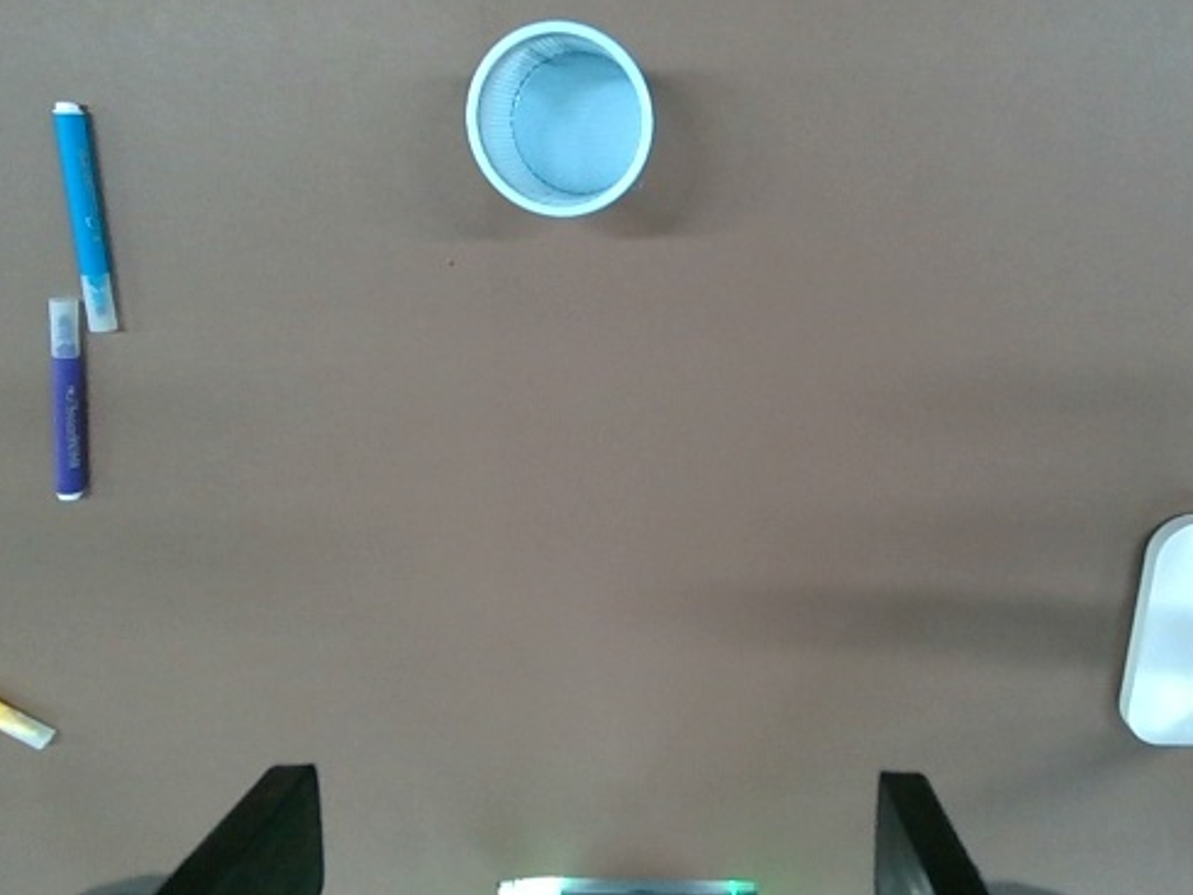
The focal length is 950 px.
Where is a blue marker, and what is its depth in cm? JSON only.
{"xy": [71, 128], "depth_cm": 53.7}
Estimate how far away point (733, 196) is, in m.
0.555
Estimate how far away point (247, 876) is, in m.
0.122
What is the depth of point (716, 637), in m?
0.647
